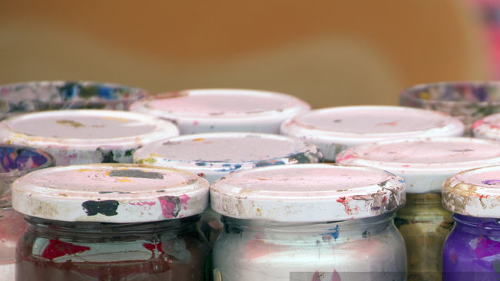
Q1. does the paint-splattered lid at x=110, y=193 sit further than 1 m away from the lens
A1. nope

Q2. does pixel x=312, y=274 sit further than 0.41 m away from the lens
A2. yep

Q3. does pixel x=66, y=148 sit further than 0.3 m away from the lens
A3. yep

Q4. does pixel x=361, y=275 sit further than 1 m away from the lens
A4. nope

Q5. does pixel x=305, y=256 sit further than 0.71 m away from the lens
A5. nope

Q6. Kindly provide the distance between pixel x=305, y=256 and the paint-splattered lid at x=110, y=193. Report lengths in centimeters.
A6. Best guess: 6.6 cm.

